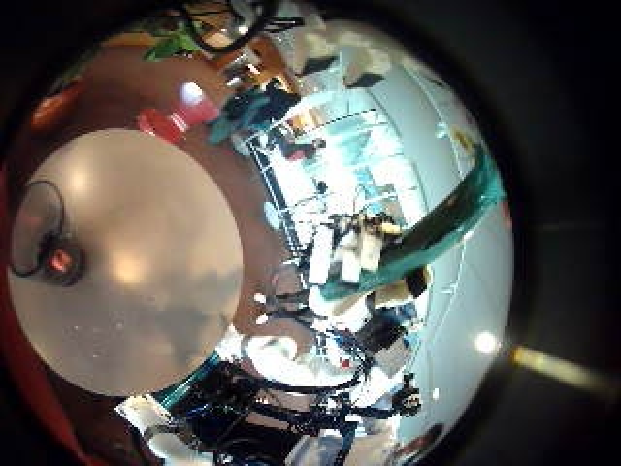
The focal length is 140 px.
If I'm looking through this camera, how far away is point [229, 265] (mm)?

625 millimeters

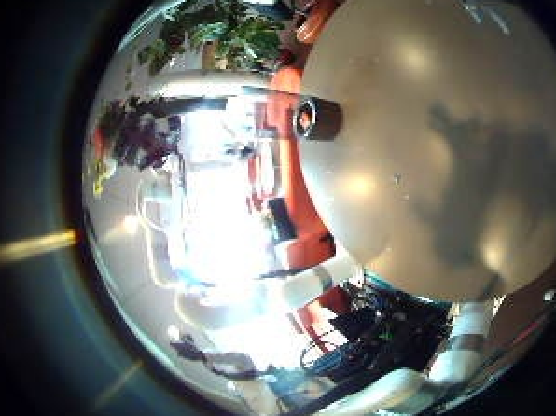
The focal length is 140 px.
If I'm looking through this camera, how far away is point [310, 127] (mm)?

285 millimeters

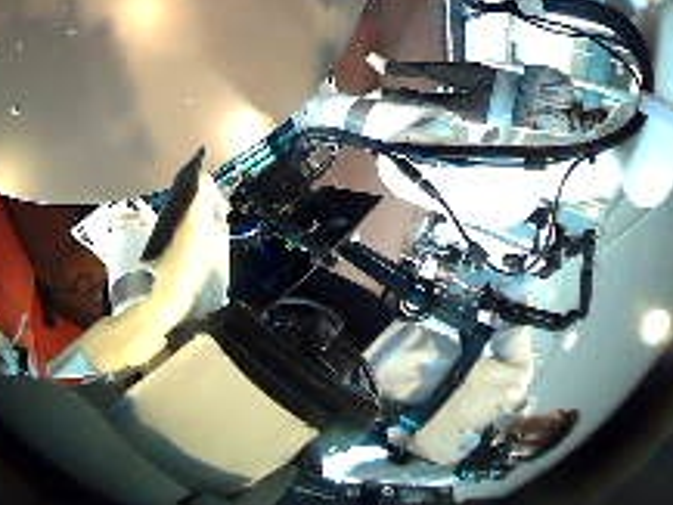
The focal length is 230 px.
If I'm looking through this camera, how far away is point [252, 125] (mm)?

291 millimeters

